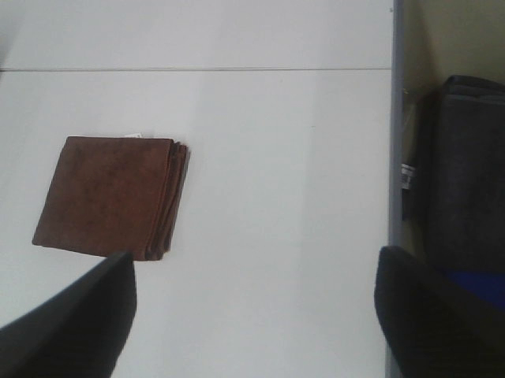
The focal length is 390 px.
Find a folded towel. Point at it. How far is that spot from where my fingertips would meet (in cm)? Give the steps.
Where the fingertips would meet: at (253, 277), depth ≈ 12.0 cm
Folded towel: at (111, 197), depth ≈ 48.5 cm
Forward = object depth - fingertip depth = 48.5 - 12.0 = 36.5 cm
Right of the fingertips ≈ -17.3 cm
Down from the fingertips ≈ -0.5 cm
Distance = √(forward² + right² + down²) = √(36.5² + (-17.3)² + (-0.5)²) = 40.4 cm
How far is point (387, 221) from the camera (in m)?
0.43
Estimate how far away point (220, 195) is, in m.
0.48
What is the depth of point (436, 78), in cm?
43.2
